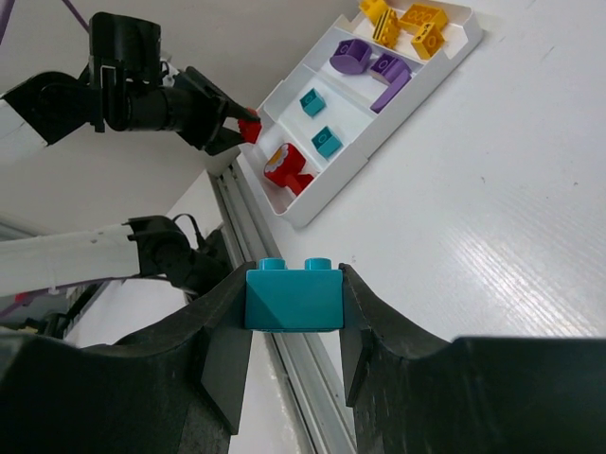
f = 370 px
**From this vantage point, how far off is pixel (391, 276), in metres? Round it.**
0.39

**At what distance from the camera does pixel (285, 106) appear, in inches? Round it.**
26

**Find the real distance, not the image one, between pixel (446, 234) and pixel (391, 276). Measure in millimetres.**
70

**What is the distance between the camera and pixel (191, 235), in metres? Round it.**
0.70

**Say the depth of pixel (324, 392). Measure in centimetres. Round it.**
39

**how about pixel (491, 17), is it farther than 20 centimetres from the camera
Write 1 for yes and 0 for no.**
1

